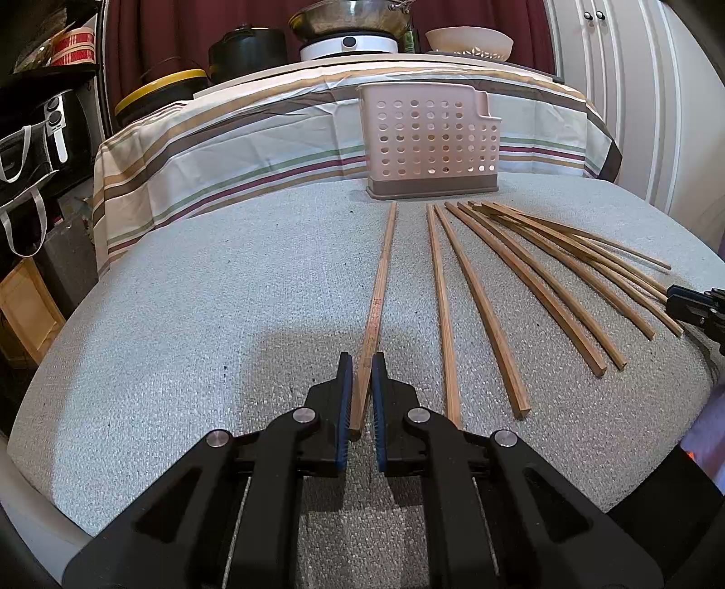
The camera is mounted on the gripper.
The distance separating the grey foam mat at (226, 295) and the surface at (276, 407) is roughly 11.3cm.
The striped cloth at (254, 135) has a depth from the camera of 43.4cm.
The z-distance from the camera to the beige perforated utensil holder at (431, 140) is 28.9cm.
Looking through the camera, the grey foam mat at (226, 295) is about 19.6cm away.
